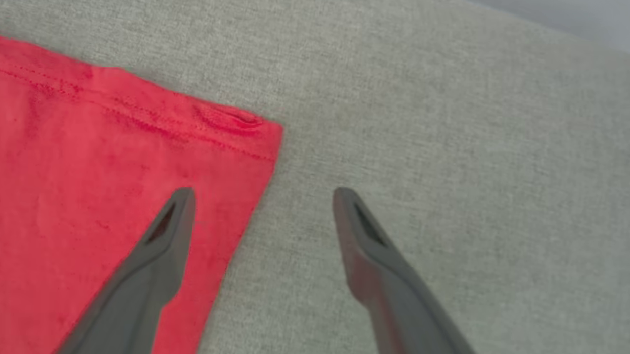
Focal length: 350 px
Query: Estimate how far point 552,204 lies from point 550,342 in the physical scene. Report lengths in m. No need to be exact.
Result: About 0.07 m
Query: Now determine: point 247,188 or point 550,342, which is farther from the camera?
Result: Point 550,342
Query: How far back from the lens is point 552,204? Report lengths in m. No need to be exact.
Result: About 0.20 m
